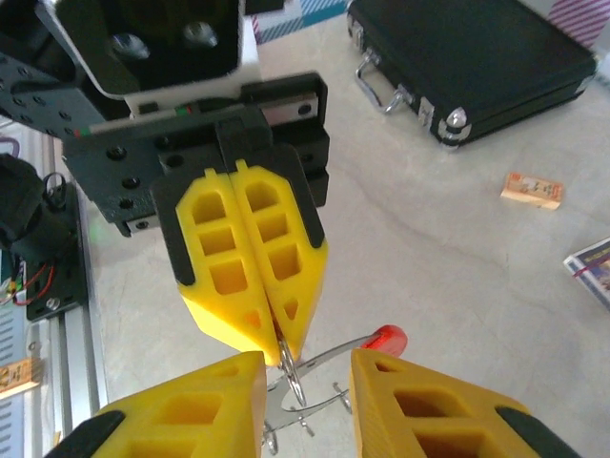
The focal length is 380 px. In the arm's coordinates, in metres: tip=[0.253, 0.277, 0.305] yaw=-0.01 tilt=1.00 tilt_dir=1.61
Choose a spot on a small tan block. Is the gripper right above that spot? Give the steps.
Small tan block: pixel (532, 189)
Spot straight below the gripper: (332, 430)
Gap right in the image ≈ 0.240 m
Gap up in the image ≈ 0.239 m
Image right, in the arm's axes = (cos(yaw), sin(yaw)) = (cos(-0.01), sin(-0.01)) = (1.000, -0.010)
Image up, in the arm's axes = (-sin(yaw), cos(yaw)) = (0.010, 1.000)
Move = gap right * image right + gap up * image up = 0.240 * (1.000, -0.010) + 0.239 * (0.010, 1.000) = (0.242, 0.237) m
Target = tip + move = (0.253, 0.277) + (0.242, 0.237) = (0.495, 0.514) m
Length of the move = sqrt(0.242^2 + 0.237^2) = 0.339 m
Lined up (within 0.02 m)? 0.339 >= 0.02, so no
